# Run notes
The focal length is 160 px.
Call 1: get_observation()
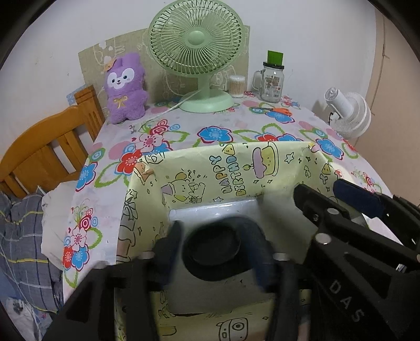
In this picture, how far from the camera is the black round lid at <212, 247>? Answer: Depth: 4.3 inches.
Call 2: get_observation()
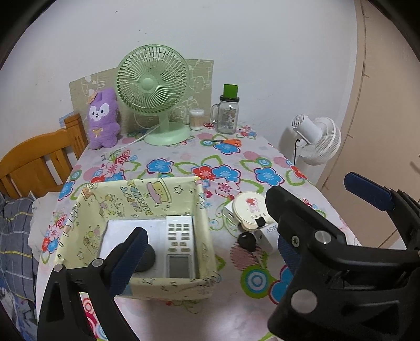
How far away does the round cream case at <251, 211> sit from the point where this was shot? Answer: It's roughly 10.7 inches from the lens.
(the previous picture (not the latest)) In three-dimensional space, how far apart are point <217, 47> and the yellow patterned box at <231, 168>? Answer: The distance is about 11.4 inches.
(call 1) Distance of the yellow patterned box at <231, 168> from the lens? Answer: Roughly 6.5 inches from the viewpoint.
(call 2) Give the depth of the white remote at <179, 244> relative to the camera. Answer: It's 8.8 inches away.
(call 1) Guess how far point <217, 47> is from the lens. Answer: Around 10.1 inches.
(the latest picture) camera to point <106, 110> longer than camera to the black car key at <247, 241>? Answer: Yes.
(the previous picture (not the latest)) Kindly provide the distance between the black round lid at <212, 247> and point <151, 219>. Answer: Roughly 2.6 inches.
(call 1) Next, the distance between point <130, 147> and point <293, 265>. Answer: It's about 14.1 inches.
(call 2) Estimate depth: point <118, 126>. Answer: That's 19.1 inches.
